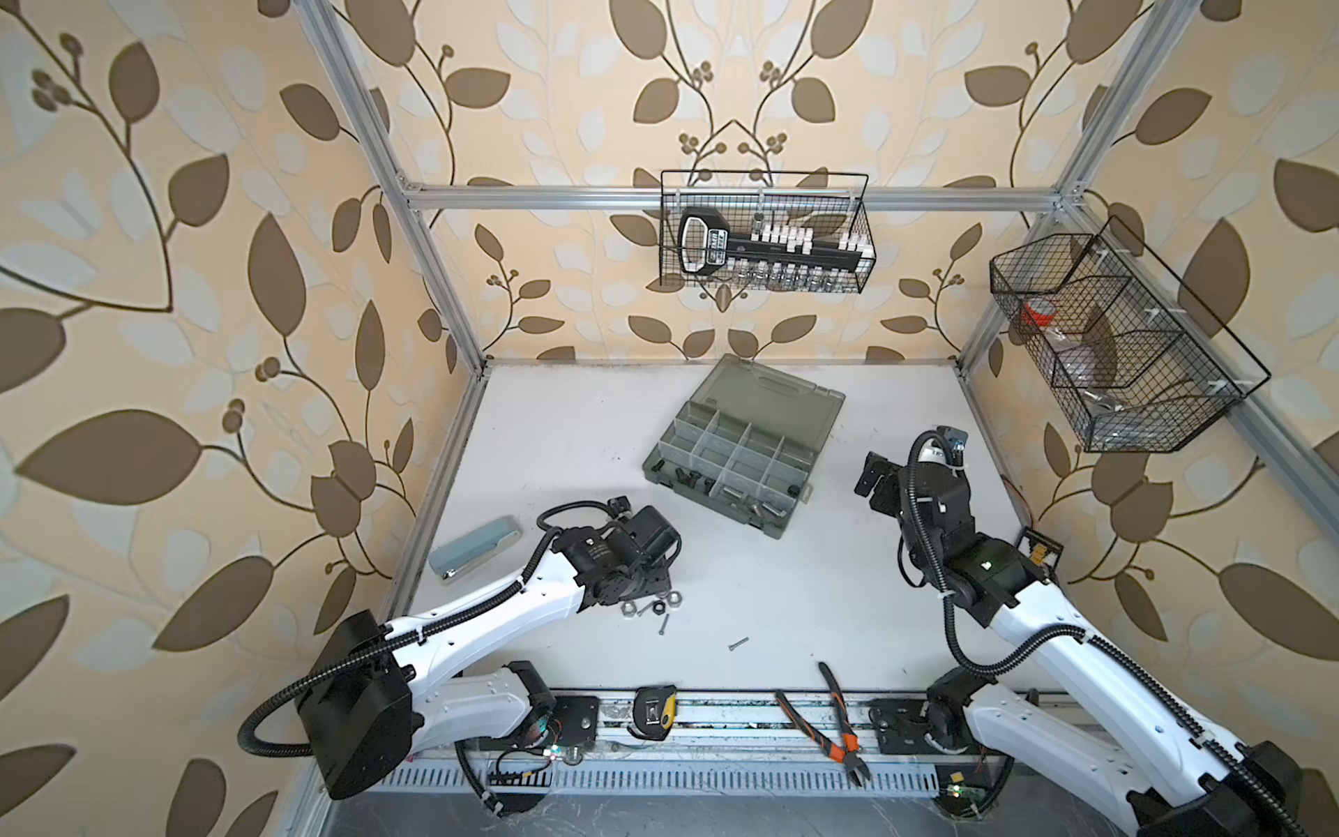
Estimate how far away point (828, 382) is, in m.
1.19
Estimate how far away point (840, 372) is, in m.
1.21
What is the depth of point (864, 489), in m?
0.73
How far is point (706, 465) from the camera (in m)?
0.99
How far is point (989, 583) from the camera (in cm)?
52.5
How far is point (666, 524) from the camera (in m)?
0.64
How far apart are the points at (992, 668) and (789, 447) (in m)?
0.60
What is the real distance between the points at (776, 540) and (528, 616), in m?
0.54
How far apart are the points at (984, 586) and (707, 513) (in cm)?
53.1
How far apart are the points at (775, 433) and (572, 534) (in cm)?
55.0
